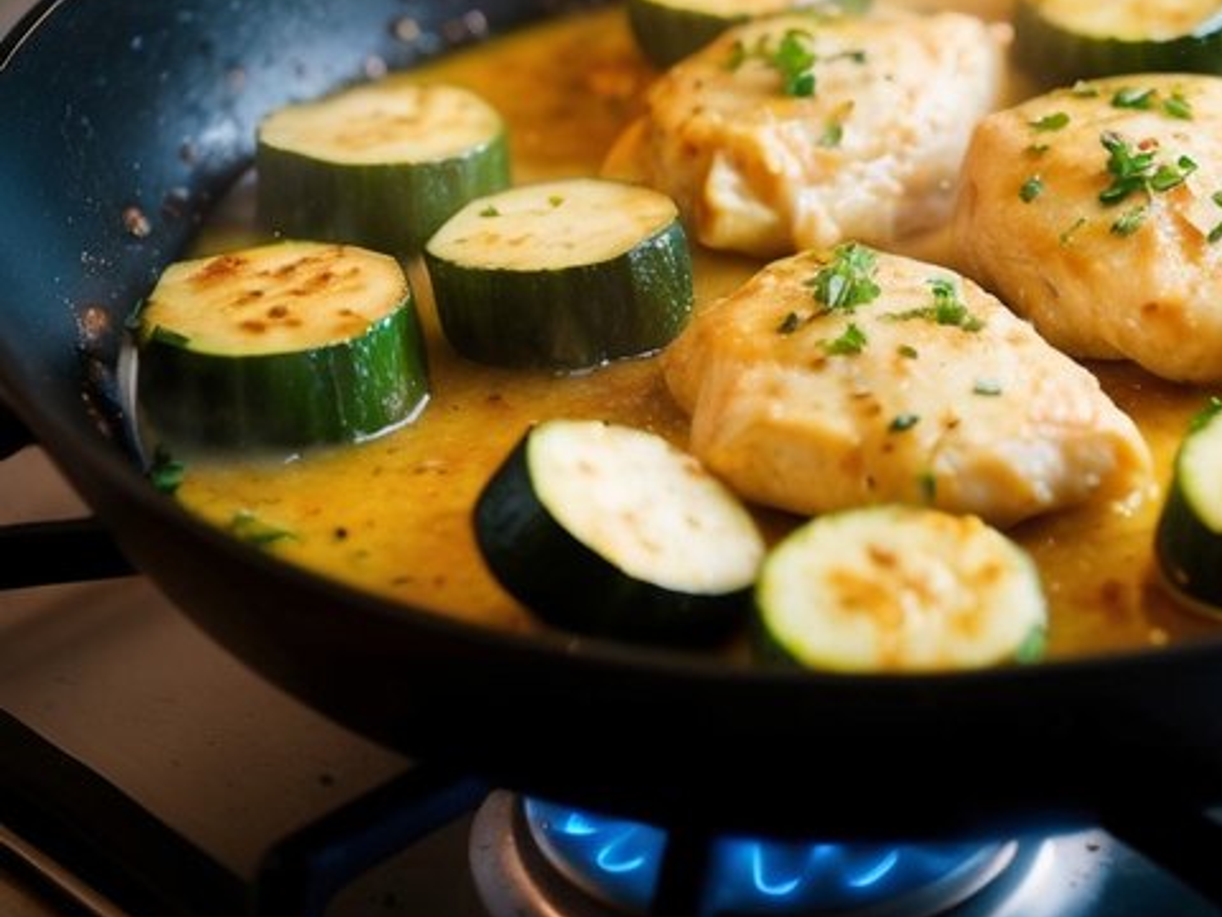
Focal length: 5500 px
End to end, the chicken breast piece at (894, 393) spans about 0.084 m.
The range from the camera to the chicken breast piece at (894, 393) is 0.962 m.
